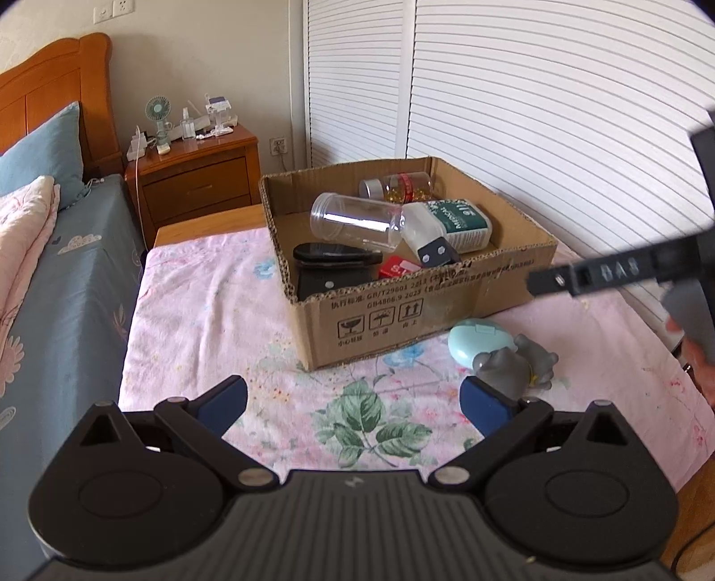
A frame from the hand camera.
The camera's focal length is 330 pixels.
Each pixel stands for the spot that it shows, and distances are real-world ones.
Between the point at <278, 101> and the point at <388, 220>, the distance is 134 cm.
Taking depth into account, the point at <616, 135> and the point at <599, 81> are 9 cm apart.
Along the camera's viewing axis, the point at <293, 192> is 41 cm out.
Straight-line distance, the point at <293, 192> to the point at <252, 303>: 17 cm.
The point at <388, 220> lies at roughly 32 cm from the camera.
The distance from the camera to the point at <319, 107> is 124 cm.
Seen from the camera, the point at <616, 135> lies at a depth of 35 cm.
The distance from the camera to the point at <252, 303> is 32 cm.
